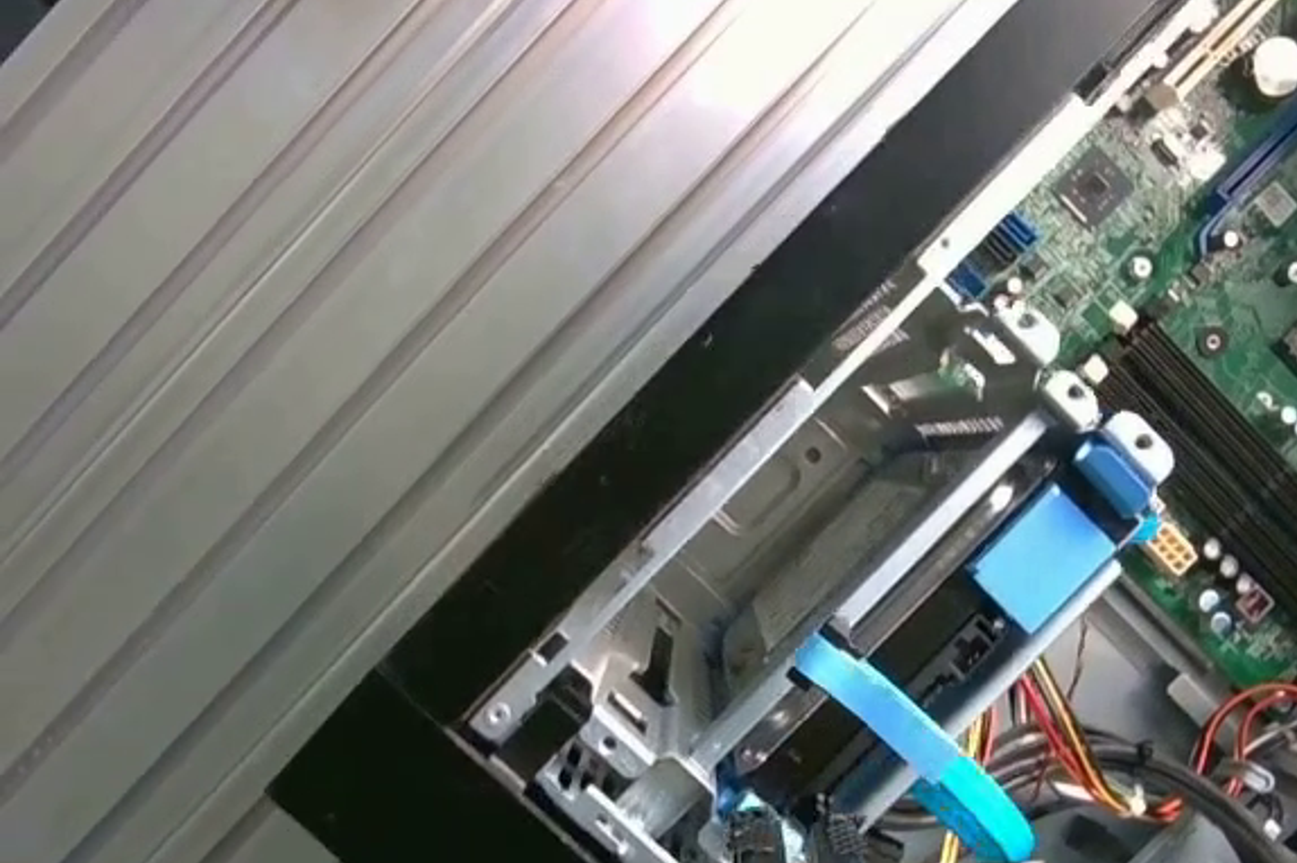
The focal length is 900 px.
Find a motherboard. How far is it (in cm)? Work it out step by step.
Position in the image: (1232, 254)
Opposite edges: (1199, 32), (1199, 640)
Size in pixels = 640 - 32 = 608 px
True size ≈ 21.8 cm
Depth = focal length * true size / size in pixels = 900 * 21.8 / 608 = 32.3 cm
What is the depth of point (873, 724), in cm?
18.9
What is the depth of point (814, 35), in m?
0.332
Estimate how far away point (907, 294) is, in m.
0.175
